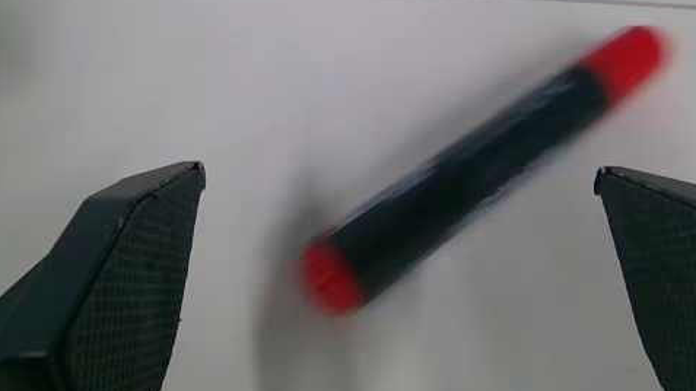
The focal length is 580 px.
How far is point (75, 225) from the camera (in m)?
0.071
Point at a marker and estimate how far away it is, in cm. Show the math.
Position in the image: (486, 167)
Edge pixels: (463, 136), (506, 192)
Size in the image = √((506 - 463)² + (192 - 136)²) = 71 px
True size ≈ 1.8 cm
Distance from the camera = focal length × true size / size in the image = 580 × 1.8 / 71 = 14.7 cm
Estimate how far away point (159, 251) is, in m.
0.078
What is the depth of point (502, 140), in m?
0.147
